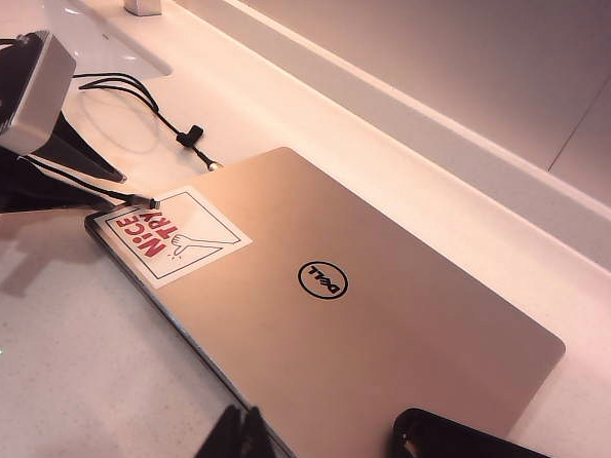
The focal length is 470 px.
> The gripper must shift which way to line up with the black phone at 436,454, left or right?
right
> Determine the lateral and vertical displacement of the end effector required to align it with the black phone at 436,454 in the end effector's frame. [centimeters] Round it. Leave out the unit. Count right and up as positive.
[9, -16]
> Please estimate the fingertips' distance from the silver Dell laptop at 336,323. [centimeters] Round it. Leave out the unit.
25
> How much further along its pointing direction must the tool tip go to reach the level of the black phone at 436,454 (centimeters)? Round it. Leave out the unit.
11
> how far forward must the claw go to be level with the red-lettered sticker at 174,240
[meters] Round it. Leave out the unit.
0.25
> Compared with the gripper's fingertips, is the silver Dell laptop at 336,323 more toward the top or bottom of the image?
Top.
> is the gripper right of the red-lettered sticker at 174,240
Yes.
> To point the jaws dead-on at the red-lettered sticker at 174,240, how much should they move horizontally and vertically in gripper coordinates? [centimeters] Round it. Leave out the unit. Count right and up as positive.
[-9, -11]
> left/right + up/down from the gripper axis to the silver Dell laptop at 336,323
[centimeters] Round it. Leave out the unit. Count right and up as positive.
[4, -14]
